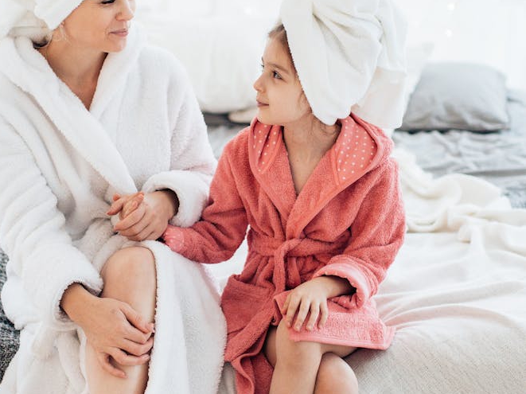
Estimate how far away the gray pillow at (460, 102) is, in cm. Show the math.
Opposite edges: (406, 106), (507, 107)
Actual span ~ 30.8 cm
Span in the image = sqrt((507 - 406)**2 + (107 - 106)**2) = 101 px
Focal length ~ 990 px
Distance from the camera = focal length * actual span / span in the image = 990 * 30.8 / 101 = 301.9 cm
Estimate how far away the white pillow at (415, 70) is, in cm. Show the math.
Opposite edges: (433, 44), (406, 100)
Actual span ~ 19.3 cm
Span in the image = sqrt((433 - 406)**2 + (100 - 44)**2) = 62 px
Distance from the camera = focal length * actual span / span in the image = 990 * 19.3 / 62 = 308.2 cm
